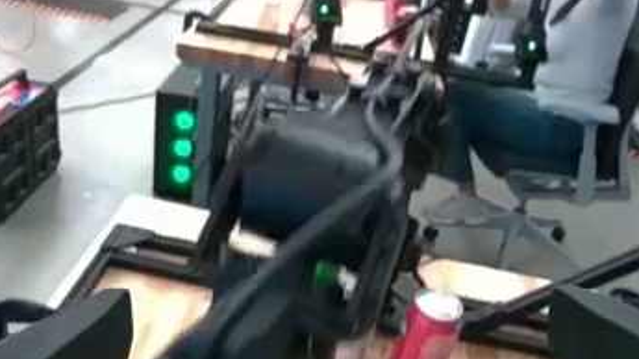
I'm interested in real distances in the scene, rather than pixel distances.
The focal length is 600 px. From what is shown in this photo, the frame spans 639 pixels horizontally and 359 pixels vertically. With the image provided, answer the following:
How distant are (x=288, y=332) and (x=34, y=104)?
2.328 metres

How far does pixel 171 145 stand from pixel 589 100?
1480mm

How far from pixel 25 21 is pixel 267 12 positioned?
9.322 feet

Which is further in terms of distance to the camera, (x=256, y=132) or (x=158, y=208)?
(x=158, y=208)

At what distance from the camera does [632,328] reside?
87mm

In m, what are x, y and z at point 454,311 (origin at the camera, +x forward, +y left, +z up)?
(0.663, -0.149, -0.147)

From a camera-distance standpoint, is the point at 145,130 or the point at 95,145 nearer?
the point at 95,145

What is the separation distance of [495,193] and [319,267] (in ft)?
8.128

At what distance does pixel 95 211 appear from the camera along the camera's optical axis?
7.722ft

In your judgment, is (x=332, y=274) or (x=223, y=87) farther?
(x=223, y=87)

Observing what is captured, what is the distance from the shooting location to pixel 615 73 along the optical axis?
1876 mm

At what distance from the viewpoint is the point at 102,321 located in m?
0.090

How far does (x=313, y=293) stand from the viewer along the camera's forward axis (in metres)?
0.239

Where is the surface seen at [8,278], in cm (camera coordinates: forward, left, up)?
(194.5, 104.7, -33.3)

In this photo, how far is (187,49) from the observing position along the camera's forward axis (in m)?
1.719

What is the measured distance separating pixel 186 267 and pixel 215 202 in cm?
58.1

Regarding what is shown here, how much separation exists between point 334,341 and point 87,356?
6.36 inches

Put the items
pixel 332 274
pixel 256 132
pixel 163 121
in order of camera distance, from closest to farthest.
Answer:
pixel 332 274
pixel 256 132
pixel 163 121

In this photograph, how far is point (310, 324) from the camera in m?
0.236

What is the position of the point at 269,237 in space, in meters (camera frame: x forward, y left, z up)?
(0.260, 0.022, -0.026)

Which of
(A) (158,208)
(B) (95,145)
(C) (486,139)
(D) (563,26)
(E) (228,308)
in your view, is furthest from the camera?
(B) (95,145)

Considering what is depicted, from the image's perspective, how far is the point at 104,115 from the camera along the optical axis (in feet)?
10.162

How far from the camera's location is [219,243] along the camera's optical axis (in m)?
0.267
